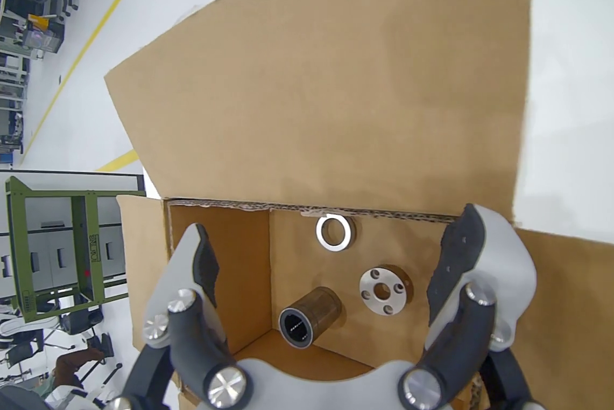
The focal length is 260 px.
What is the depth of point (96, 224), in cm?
135.7
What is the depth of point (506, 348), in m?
0.075
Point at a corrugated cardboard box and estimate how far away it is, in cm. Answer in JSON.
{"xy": [359, 80], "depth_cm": 11.0}
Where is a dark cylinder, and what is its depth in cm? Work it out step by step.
Pixel: (307, 317)
Opposite edges: (284, 339), (333, 291)
Apparent size = sqrt((333 - 284)^2 + (339 - 291)^2) = 69 px
Real size ≈ 8.3 cm
Depth = focal length * real size / apparent size = 260 * 8.3 / 69 = 31.3 cm
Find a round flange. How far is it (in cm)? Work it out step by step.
Pixel: (386, 289)
Opposite edges: (359, 290), (412, 290)
Apparent size = 412 - 359 = 53 px
Real size ≈ 6.1 cm
Depth = focal length * real size / apparent size = 260 * 6.1 / 53 = 29.9 cm
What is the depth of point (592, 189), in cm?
20.6
